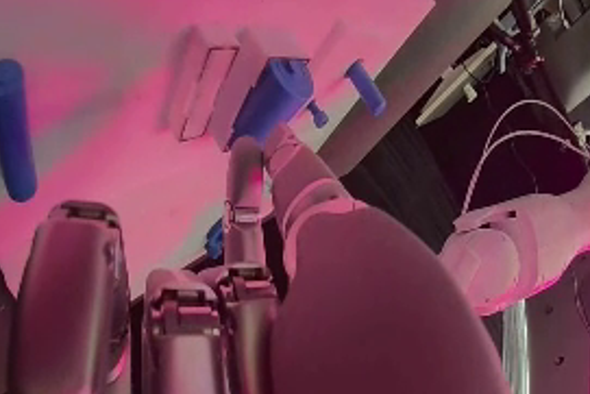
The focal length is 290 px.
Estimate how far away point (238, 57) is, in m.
0.138
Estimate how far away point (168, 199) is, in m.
0.223
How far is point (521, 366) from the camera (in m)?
2.131
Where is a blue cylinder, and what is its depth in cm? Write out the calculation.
Position in the image: (284, 88)
Edges: (250, 91), (293, 116)
Apparent size = √((293 − 250)² + (116 − 91)²) = 50 px
Actual size ≈ 2.7 cm
Depth = focal length × actual size ÷ apparent size = 290 × 2.7 ÷ 50 = 15.7 cm
